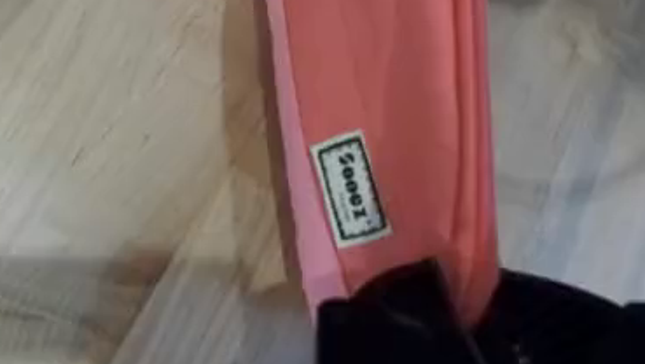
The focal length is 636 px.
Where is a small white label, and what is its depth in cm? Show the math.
Location: (346, 191)
Endpoints: (335, 137), (364, 243)
Span in pixels = √((364 - 335)² + (243 - 137)²) = 110 px
True span ≈ 3.4 cm
Depth = focal length · true span / span in pixels = 636 · 3.4 / 110 = 19.7 cm
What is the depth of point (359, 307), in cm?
15.5
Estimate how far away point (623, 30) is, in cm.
34.1
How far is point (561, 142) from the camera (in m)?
0.31
